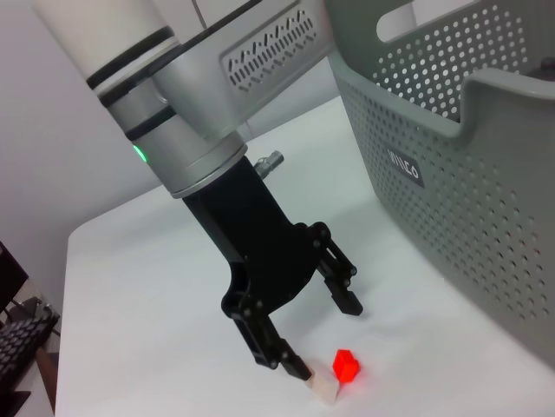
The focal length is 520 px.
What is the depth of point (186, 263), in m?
0.580
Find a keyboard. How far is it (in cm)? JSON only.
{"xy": [23, 336], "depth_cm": 96.9}
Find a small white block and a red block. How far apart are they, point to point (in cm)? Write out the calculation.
Small white block: at (323, 382), depth ≈ 37.6 cm
Red block: at (345, 365), depth ≈ 36.4 cm
Difference across the image ≈ 2.2 cm
Depth difference = 37.6 − 36.4 = 1.2 cm
Total distance = √(difference across the image² + depth difference²) = √(2.2² + 1.2²) = 2.5 cm
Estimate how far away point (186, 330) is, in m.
0.484
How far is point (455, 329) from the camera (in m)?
0.369
